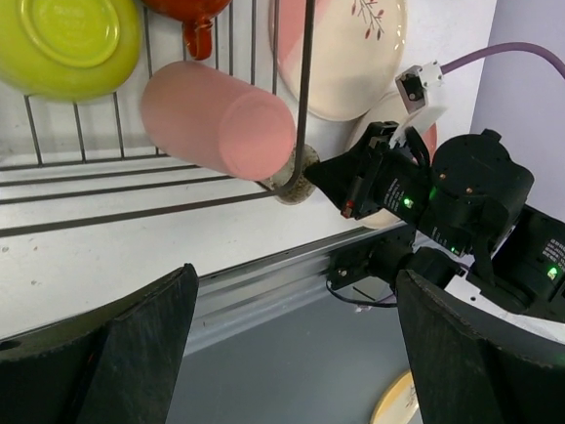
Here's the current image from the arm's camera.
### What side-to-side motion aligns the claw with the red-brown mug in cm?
8.1 centimeters left.

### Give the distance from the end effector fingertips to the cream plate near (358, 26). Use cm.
41.6 centimeters.

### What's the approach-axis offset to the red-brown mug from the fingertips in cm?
21.8 centimeters.

